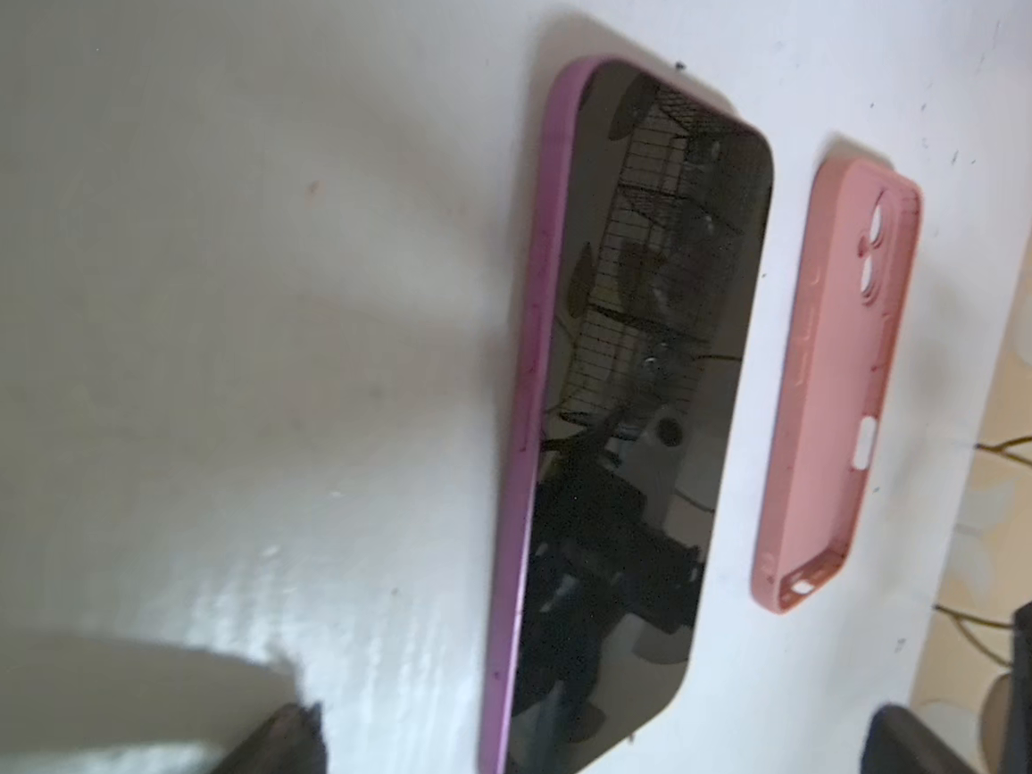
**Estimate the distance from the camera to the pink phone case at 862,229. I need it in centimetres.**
about 22.0 centimetres

